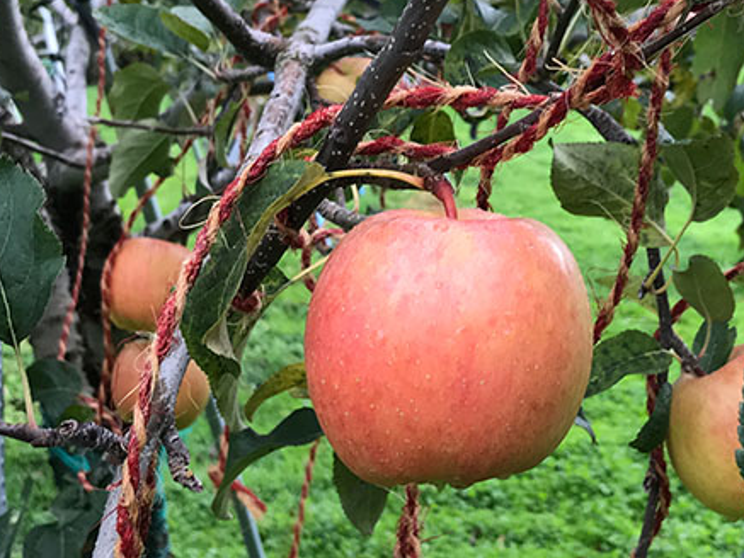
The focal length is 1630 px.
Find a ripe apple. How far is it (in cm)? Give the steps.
Position in the image: (448, 346)
Edge pixels: (319, 417), (581, 274)
Apparent size = √((581 - 319)² + (417 - 274)²) = 298 px
Actual size ≈ 8.7 cm
Depth = focal length · actual size / apparent size = 1630 · 8.7 / 298 = 47.6 cm
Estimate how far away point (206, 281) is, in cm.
45.8
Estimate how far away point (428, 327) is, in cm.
46.8
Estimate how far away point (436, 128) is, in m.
0.618
